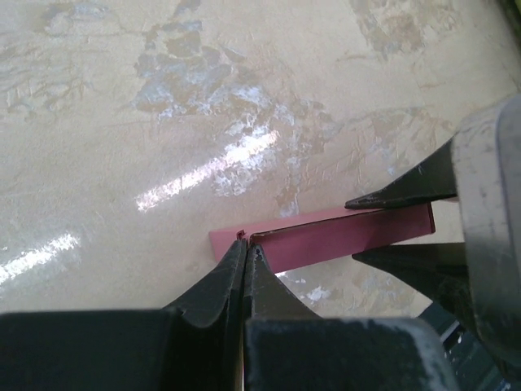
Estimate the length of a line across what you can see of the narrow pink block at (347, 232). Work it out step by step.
Physical size ≈ 14.7 cm
Endpoints: (215, 256), (432, 217)
Apparent size = √((432 - 215)² + (256 - 217)²) = 220 px
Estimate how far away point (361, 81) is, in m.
0.30
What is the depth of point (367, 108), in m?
0.30
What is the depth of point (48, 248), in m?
0.20
